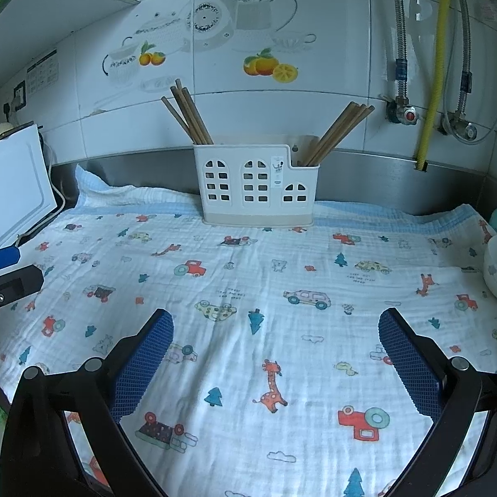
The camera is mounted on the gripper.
If you stretched a string from the cartoon-print cloth at pixel [275, 289] straight to the white plastic utensil holder at pixel [256, 183], how long would it be in cm? Reply in plain English.
Answer:
As the crow flies, the cartoon-print cloth to the white plastic utensil holder is 16.7cm.
I'm curious how wide the white plastic utensil holder is. I need it in cm. Reply in plain English.
Answer:
The width across the white plastic utensil holder works out to 18.4cm.
farther from camera: the cartoon-print cloth or the white plastic utensil holder? Reply in plain English.
Answer:
Of the cartoon-print cloth and the white plastic utensil holder, the one with the larger depth is the white plastic utensil holder.
